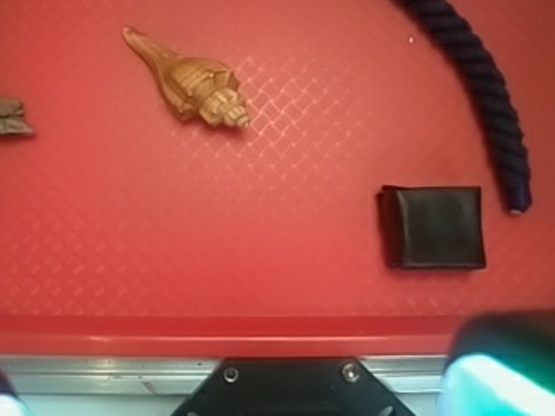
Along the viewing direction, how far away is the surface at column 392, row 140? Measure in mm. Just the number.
301

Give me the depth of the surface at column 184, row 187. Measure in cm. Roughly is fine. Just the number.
29

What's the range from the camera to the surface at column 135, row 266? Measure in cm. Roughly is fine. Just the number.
29

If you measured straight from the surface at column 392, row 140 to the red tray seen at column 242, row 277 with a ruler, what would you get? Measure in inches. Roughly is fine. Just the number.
4

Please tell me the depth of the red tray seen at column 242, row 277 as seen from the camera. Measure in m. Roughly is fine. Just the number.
0.29

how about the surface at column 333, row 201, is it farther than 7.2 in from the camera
Yes.

